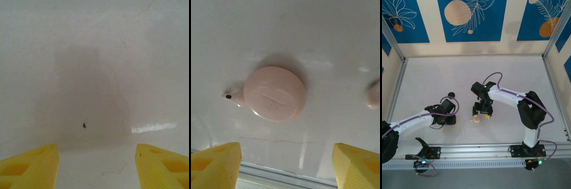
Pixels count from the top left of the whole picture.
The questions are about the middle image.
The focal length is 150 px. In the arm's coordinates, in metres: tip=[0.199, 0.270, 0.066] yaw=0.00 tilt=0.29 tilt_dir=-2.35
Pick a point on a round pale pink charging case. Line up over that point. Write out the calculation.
Round pale pink charging case: pixel (274, 93)
Spot straight below the gripper: (295, 112)
Offset right in the image ≈ -0.016 m
Offset up in the image ≈ 0.016 m
Image right, in the arm's axes = (cos(yaw), sin(yaw)) = (cos(0.00), sin(0.00)) = (1.000, 0.000)
Image up, in the arm's axes = (-sin(yaw), cos(yaw)) = (0.000, 1.000)
Move = offset right × image right + offset up × image up = -0.016 × (1.000, 0.000) + 0.016 × (0.000, 1.000) = (-0.016, 0.016) m
New position = tip + move = (0.199, 0.270) + (-0.016, 0.016) = (0.183, 0.286) m
Distance to move = √((-0.016)² + 0.016²) = 0.023 m
Lined up before the move (within 0.02 m)? 0.023 ≥ 0.02, so no
